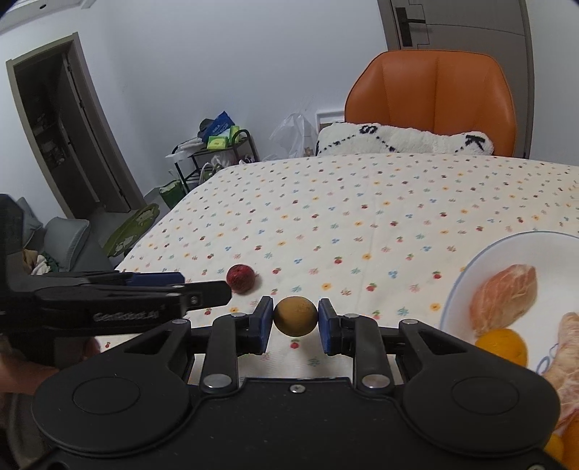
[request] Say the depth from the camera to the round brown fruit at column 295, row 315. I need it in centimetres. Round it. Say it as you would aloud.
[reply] thirteen centimetres
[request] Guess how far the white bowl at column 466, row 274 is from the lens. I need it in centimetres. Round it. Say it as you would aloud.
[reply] fourteen centimetres
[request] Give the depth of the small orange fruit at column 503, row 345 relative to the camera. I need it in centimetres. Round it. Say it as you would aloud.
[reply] ten centimetres
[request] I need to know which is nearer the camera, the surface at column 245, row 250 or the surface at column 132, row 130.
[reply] the surface at column 245, row 250
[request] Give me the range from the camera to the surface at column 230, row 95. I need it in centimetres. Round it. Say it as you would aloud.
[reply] one hundred sixty-five centimetres
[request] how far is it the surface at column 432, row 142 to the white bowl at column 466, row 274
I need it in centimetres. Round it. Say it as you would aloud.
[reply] fifty-one centimetres
